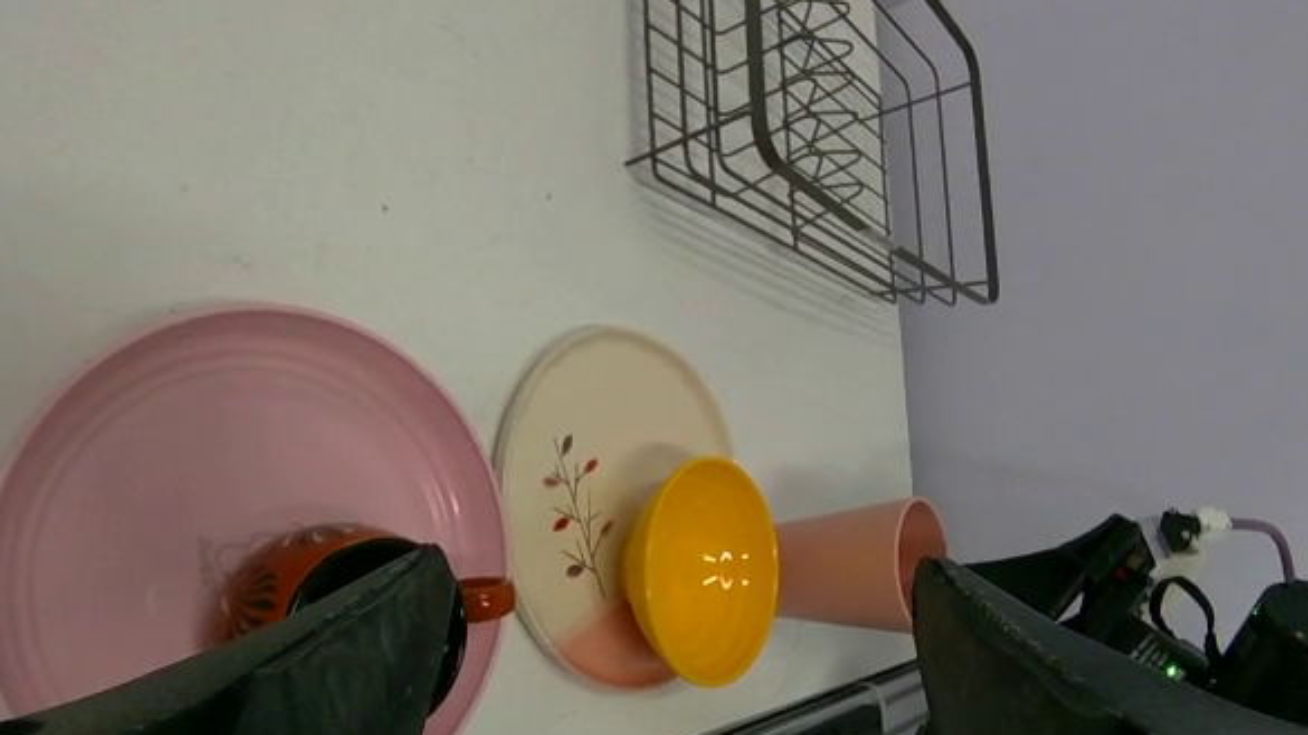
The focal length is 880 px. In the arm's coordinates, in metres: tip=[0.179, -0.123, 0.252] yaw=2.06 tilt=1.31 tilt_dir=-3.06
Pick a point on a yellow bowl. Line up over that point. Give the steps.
Yellow bowl: pixel (703, 561)
Going straight down, the gripper lands at: (90, 600)
Error right in the image ≈ 0.307 m
Error up in the image ≈ 0.040 m
Image right, in the arm's axes = (cos(yaw), sin(yaw)) = (cos(2.06), sin(2.06)) = (-0.470, 0.883)
Image up, in the arm's axes = (-sin(yaw), cos(yaw)) = (-0.883, -0.470)
Move = error right × image right + error up × image up = 0.307 × (-0.470, 0.883) + 0.040 × (-0.883, -0.470) = (-0.180, 0.252) m
New position = tip + move = (0.179, -0.123) + (-0.180, 0.252) = (-0.001, 0.129) m
Distance to move = √((-0.180)² + 0.252²) = 0.310 m
Lined up already (within 0.02 m)? 0.310 ≥ 0.02, so no
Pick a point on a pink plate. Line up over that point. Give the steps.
Pink plate: pixel (231, 427)
Going straight down, the gripper lands at: (90, 600)
Error right in the image ≈ 0.039 m
Error up in the image ≈ 0.067 m
Image right, in the arm's axes = (cos(yaw), sin(yaw)) = (cos(2.06), sin(2.06)) = (-0.470, 0.883)
Image up, in the arm's axes = (-sin(yaw), cos(yaw)) = (-0.883, -0.470)
Move = error right × image right + error up × image up = 0.039 × (-0.470, 0.883) + 0.067 × (-0.883, -0.470) = (-0.077, 0.003) m
New position = tip + move = (0.179, -0.123) + (-0.077, 0.003) = (0.102, -0.120) m
Distance to move = √((-0.077)² + 0.003²) = 0.077 m
Lined up already (within 0.02 m)? 0.077 ≥ 0.02, so no
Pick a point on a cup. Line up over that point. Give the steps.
Cup: pixel (846, 561)
Going straight down, the gripper lands at: (90, 600)
Error right in the image ≈ 0.371 m
Error up in the image ≈ 0.042 m
Image right, in the arm's axes = (cos(yaw), sin(yaw)) = (cos(2.06), sin(2.06)) = (-0.470, 0.883)
Image up, in the arm's axes = (-sin(yaw), cos(yaw)) = (-0.883, -0.470)
Move = error right × image right + error up × image up = 0.371 × (-0.470, 0.883) + 0.042 × (-0.883, -0.470) = (-0.211, 0.308) m
New position = tip + move = (0.179, -0.123) + (-0.211, 0.308) = (-0.032, 0.185) m
Distance to move = √((-0.211)² + 0.308²) = 0.373 m
Lined up already (within 0.02 m)? 0.373 ≥ 0.02, so no
